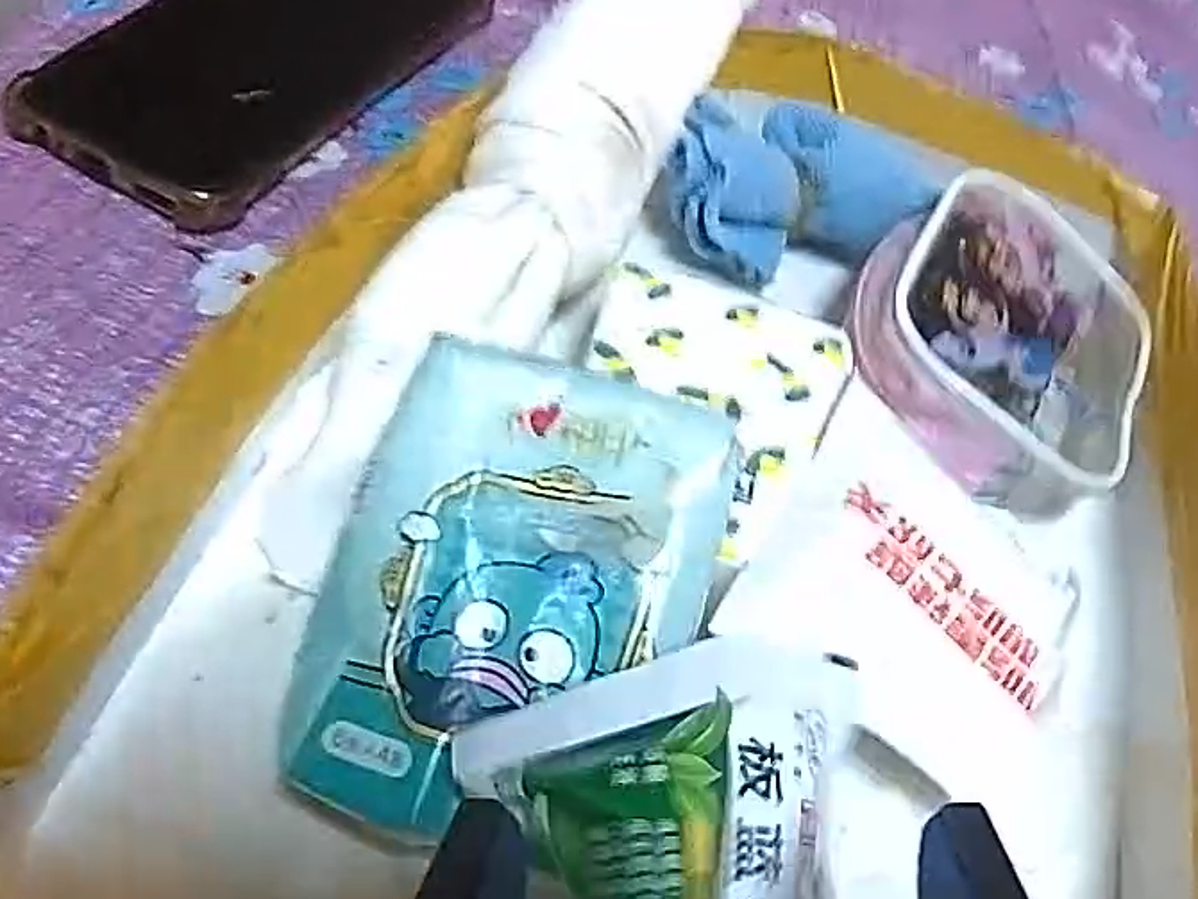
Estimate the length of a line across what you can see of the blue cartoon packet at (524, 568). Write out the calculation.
Real span ≈ 7.7 cm
Opposite edges: (423, 840), (597, 375)
Apparent span = √((597 - 423)² + (840 - 375)²) = 496 px
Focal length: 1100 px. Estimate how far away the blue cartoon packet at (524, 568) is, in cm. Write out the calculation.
Distance from the camera = focal length · real span / apparent span = 1100 · 7.7 / 496 = 17.1 cm
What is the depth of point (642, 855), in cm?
12.2
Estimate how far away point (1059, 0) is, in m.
0.53
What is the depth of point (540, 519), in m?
0.16
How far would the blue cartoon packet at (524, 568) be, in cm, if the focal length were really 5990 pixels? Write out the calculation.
Distance from the camera = focal length · real span / apparent span = 5990 · 7.7 / 496 = 93.0 cm
